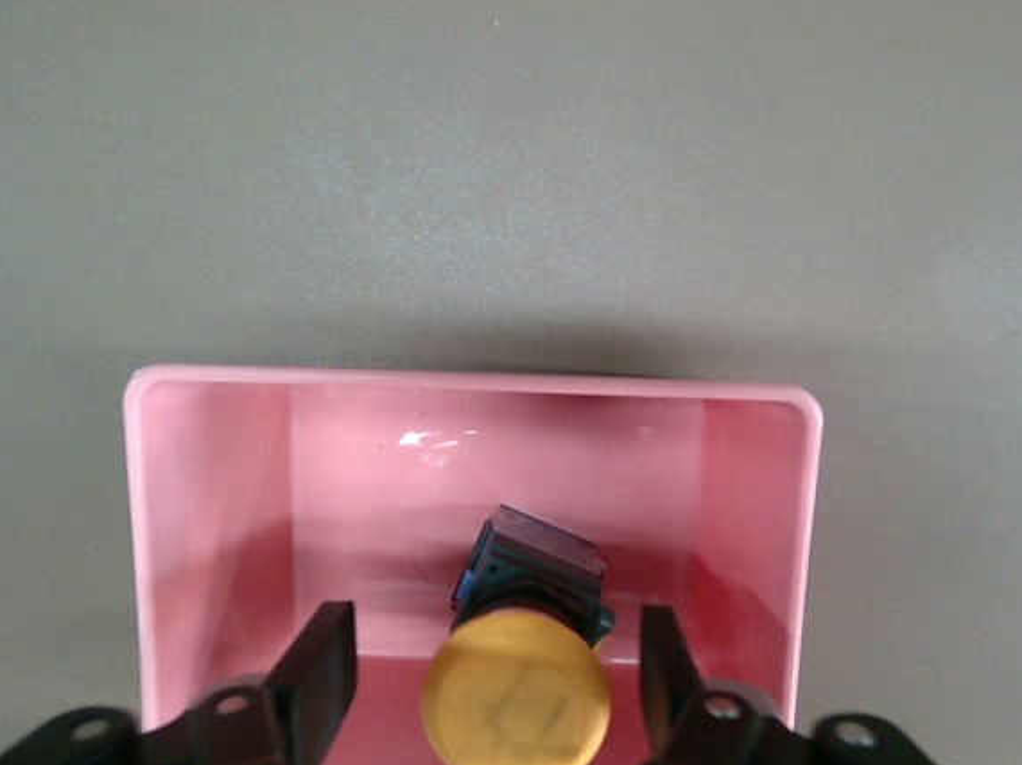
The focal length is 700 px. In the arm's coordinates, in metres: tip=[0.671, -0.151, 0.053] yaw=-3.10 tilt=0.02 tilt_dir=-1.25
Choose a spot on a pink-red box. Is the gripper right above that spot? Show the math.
Pink-red box: pixel (203, 491)
Where the gripper would land: (502, 638)
Error right in the picture ≈ -0.072 m
Error up in the picture ≈ 0.035 m
Picture right, in the arm's axes = (cos(yaw), sin(yaw)) = (cos(-3.10), sin(-3.10)) = (-0.999, -0.042)
Picture up, in the arm's axes = (-sin(yaw), cos(yaw)) = (0.042, -0.999)
Move = error right × picture right + error up × picture up = -0.072 × (-0.999, -0.042) + 0.035 × (0.042, -0.999) = (0.073, -0.032) m
New position = tip + move = (0.671, -0.151) + (0.073, -0.032) = (0.744, -0.183) m
Length of the move = √(0.073² + (-0.032)²) = 0.080 m
Lined up (within 0.02 m)? 0.080 ≥ 0.02, so no
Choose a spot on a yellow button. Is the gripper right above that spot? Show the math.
Yellow button: pixel (517, 704)
Where the gripper would land: (502, 638)
Error right in the picture ≈ 0.005 m
Error up in the picture ≈ -0.001 m
Picture right, in the arm's axes = (cos(yaw), sin(yaw)) = (cos(-3.10), sin(-3.10)) = (-0.999, -0.042)
Picture up, in the arm's axes = (-sin(yaw), cos(yaw)) = (0.042, -0.999)
Move = error right × picture right + error up × picture up = 0.005 × (-0.999, -0.042) + (-0.001) × (0.042, -0.999) = (-0.005, 0.001) m
New position = tip + move = (0.671, -0.151) + (-0.005, 0.001) = (0.666, -0.150) m
Length of the move = √((-0.005)² + 0.001²) = 0.005 m
Lined up (within 0.02 m)? 0.005 < 0.02, so yes
